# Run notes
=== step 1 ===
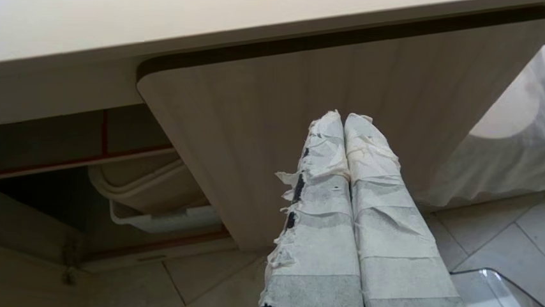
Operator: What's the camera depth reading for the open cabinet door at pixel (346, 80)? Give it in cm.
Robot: 40.9 cm
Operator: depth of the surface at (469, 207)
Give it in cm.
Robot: 117.1 cm
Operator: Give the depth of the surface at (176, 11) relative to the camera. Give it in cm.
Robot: 33.3 cm
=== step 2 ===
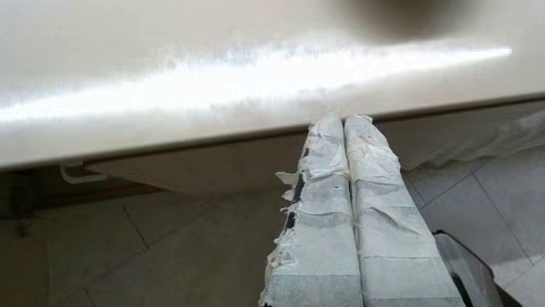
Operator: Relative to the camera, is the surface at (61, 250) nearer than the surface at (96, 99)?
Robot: no
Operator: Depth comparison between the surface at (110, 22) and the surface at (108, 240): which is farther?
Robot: the surface at (108, 240)
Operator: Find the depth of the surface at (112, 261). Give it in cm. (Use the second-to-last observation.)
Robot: 107.0 cm
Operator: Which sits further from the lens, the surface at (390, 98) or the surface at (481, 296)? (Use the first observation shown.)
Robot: the surface at (481, 296)
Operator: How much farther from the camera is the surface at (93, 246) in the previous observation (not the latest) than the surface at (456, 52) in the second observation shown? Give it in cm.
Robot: 79.5 cm
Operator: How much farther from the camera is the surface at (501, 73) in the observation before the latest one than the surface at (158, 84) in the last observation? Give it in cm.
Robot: 17.8 cm
